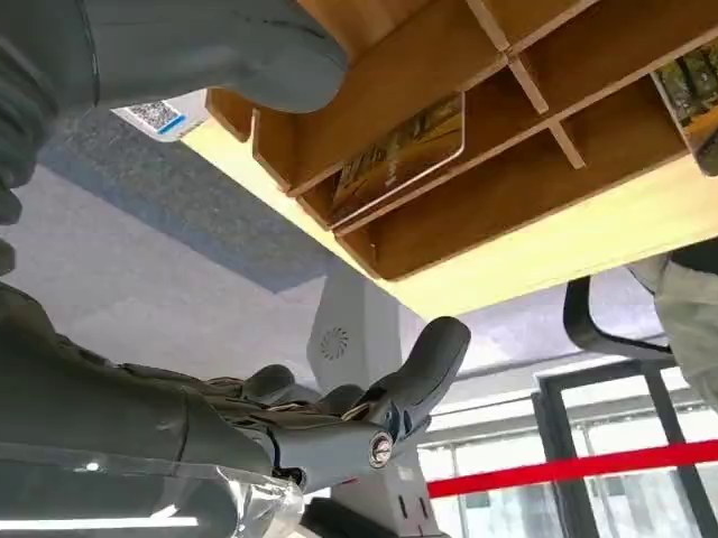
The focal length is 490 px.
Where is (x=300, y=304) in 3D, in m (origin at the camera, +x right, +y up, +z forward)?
(-0.292, -0.175, 2.386)

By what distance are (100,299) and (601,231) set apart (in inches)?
90.19

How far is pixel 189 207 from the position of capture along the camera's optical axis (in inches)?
66.44

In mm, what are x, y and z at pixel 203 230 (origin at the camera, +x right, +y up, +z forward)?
(-586, 145, 1808)

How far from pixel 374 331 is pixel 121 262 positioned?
1.238 metres

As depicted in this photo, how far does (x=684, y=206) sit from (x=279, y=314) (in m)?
2.175

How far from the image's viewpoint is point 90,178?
4.988 ft

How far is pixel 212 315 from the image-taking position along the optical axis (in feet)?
7.965

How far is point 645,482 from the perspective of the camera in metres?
2.501

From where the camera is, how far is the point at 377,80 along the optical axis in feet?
0.643

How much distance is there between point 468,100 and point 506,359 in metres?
3.029

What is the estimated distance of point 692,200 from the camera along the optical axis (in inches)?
16.56

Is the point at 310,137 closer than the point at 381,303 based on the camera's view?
Yes

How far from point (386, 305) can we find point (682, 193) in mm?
1046

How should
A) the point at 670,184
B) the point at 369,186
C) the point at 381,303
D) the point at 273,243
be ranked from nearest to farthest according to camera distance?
the point at 369,186, the point at 670,184, the point at 381,303, the point at 273,243

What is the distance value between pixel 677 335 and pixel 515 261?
43.3cm

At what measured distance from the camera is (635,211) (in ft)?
1.411

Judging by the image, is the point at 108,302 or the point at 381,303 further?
the point at 108,302

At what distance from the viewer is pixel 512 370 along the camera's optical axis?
3219mm

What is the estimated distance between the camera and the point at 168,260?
1974 mm

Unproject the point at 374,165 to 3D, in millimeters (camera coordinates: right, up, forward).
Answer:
(5, 37, 175)

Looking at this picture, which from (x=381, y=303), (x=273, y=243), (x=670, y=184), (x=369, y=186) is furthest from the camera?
(x=273, y=243)

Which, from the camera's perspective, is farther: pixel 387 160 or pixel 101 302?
pixel 101 302
